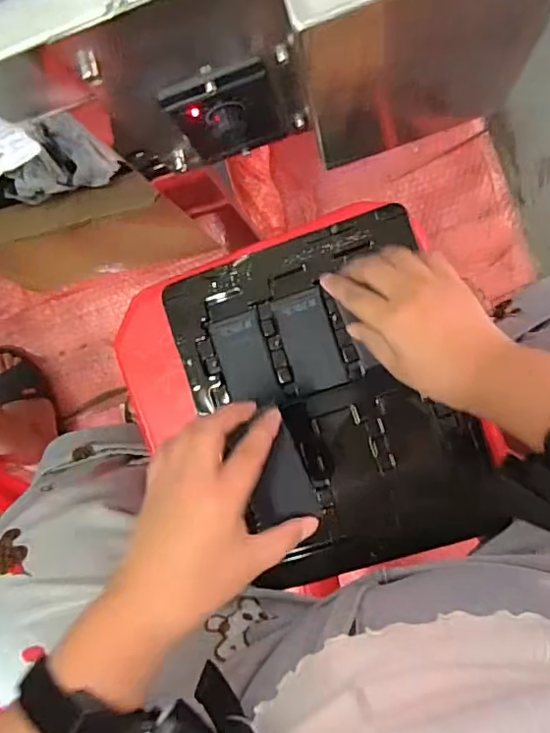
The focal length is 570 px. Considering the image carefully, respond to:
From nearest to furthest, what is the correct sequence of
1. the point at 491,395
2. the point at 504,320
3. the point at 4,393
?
the point at 491,395, the point at 504,320, the point at 4,393

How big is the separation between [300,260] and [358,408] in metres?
0.133

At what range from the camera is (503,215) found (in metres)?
0.948

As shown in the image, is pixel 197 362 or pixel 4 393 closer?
pixel 197 362

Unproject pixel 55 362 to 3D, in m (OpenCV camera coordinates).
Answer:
(-0.408, -0.008, 1.058)

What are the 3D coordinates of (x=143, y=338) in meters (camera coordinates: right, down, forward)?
(-0.120, -0.026, 0.520)

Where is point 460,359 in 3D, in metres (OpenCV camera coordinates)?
(0.116, -0.005, 0.357)

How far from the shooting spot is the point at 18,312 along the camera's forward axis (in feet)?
3.424

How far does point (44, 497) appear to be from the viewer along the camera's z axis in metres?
0.511

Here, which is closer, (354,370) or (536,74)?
(354,370)

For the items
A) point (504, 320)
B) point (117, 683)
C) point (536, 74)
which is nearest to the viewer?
point (117, 683)

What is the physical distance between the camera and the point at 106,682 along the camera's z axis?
0.966 ft

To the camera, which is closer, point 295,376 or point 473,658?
point 473,658

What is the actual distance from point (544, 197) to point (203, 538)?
890mm

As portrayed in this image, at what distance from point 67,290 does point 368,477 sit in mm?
738

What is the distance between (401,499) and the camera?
18.73 inches

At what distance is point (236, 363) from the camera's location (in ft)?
1.609

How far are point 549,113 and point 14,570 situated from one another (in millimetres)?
1022

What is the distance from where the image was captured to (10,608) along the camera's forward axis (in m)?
0.426

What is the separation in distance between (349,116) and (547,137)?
2.229ft

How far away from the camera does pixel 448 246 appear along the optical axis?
954 mm

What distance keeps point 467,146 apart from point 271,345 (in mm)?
661

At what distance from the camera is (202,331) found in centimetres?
49.3
